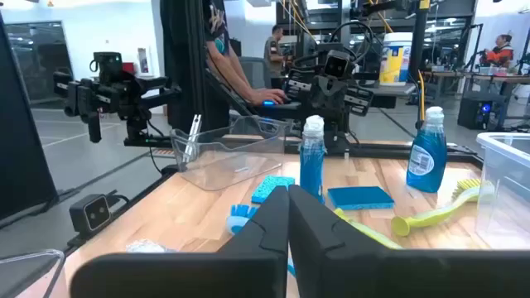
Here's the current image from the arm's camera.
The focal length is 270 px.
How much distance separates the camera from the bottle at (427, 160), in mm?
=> I'd say 521 millimetres.
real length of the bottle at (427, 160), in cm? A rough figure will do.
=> 17 centimetres or so.
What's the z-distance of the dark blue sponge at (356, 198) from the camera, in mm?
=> Around 494 millimetres.
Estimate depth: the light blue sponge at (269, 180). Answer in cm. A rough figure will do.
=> Roughly 56 centimetres.
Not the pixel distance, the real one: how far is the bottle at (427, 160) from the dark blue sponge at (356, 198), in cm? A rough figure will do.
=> Somewhere around 17 centimetres.
